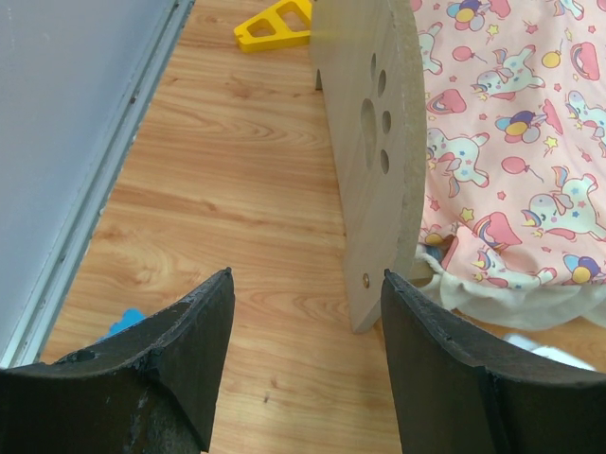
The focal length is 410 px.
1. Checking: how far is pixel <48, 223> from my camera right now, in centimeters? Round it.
46 centimeters
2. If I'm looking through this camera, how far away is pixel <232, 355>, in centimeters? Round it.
38 centimeters
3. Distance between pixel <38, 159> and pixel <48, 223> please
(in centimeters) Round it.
8 centimeters
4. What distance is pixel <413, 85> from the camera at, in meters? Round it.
0.21 meters
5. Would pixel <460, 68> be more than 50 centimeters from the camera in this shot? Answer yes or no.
no
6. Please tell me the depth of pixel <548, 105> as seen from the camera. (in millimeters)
310 millimeters
